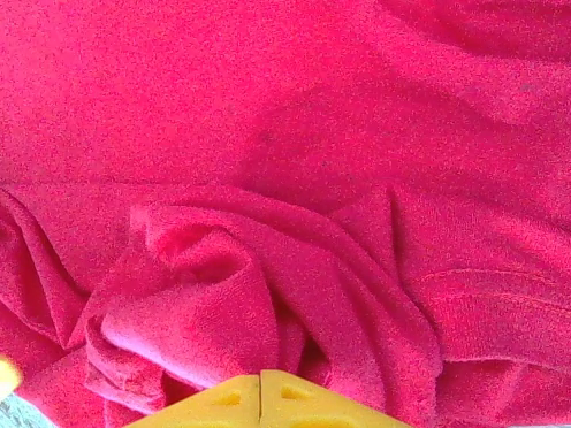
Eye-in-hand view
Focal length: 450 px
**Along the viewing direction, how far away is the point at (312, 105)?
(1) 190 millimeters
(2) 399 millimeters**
1

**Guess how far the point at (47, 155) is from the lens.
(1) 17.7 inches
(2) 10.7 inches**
2

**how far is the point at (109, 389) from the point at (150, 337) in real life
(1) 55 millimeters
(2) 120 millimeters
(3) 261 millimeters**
1

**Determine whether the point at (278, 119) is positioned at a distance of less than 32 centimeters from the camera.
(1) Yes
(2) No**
1

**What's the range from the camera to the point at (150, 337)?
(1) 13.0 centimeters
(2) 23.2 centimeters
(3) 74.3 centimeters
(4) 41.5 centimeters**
1

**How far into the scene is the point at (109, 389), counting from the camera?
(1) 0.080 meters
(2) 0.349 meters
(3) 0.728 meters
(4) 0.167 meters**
4

